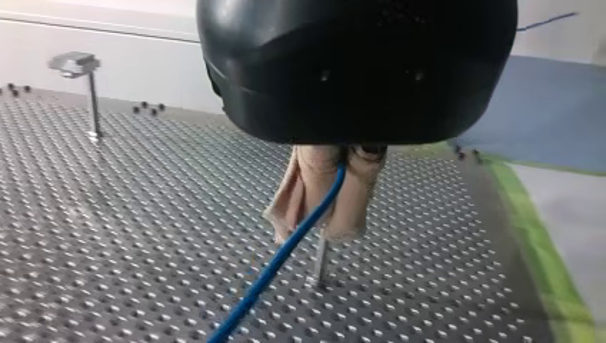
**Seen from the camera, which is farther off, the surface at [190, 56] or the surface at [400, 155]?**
The surface at [190, 56]

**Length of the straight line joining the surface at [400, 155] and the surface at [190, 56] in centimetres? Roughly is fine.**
About 72 centimetres

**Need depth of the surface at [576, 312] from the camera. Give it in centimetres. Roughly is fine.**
About 39 centimetres

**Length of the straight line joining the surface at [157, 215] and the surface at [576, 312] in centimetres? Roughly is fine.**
About 41 centimetres

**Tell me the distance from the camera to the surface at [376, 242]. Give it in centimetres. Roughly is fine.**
About 45 centimetres

